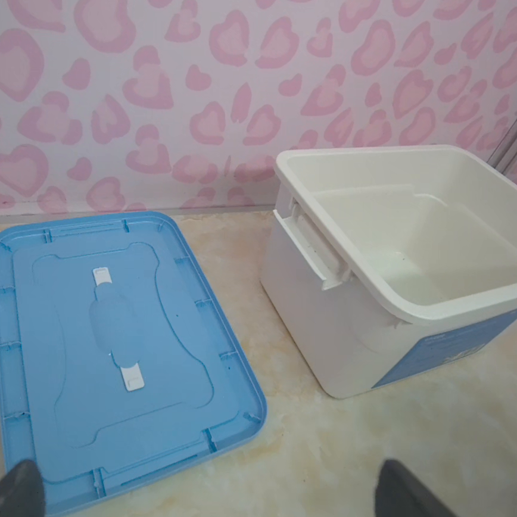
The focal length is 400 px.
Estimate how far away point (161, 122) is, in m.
0.564
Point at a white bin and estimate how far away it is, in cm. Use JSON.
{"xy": [416, 251], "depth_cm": 63.4}
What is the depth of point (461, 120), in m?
0.737
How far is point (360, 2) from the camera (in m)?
0.543
